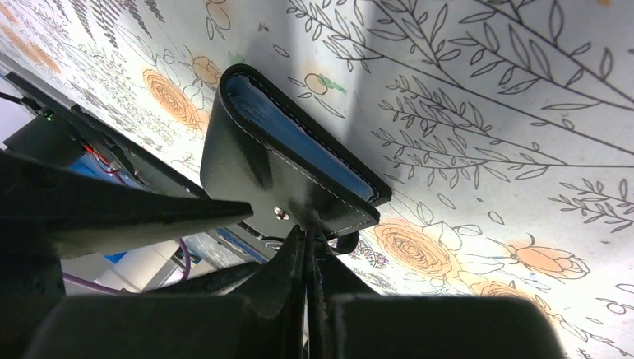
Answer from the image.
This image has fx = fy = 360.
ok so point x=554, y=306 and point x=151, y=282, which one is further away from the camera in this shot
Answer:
point x=151, y=282
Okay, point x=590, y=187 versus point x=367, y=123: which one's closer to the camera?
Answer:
point x=590, y=187
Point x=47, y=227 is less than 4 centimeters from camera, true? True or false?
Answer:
false
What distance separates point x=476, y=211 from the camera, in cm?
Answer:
~11.3 centimeters
